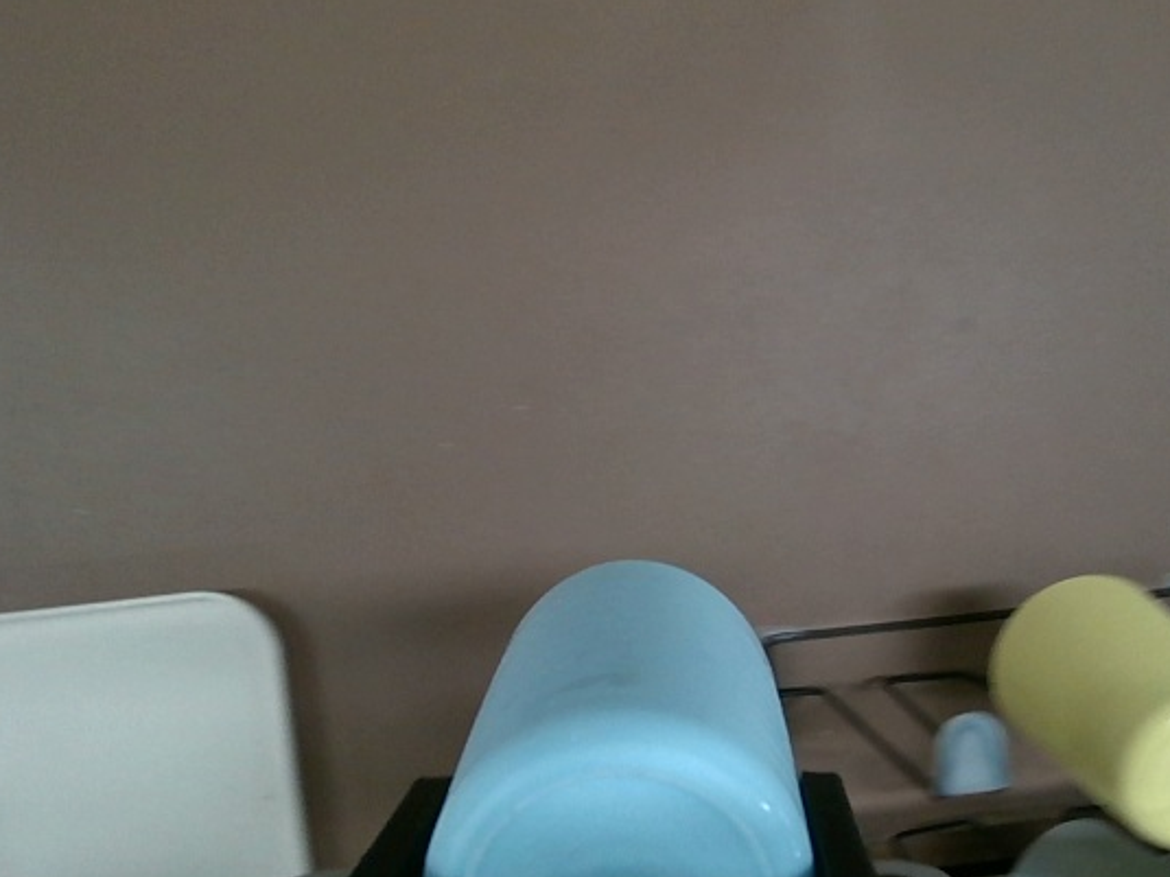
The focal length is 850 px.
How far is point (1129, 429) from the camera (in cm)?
42.6
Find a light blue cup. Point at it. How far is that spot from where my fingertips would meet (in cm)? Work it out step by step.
Where the fingertips would meet: at (629, 811), depth ≈ 16.4 cm
Light blue cup: at (619, 854), depth ≈ 11.8 cm
Forward = object depth − fingertip depth = 11.8 − 16.4 = -4.6 cm
Right of the fingertips ≈ 0.2 cm
Down from the fingertips ≈ -1.1 cm
Distance = √(forward² + right² + down²) = √((-4.6)² + 0.2² + (-1.1)²) = 4.7 cm
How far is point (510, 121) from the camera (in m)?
0.401
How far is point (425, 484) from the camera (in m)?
0.405
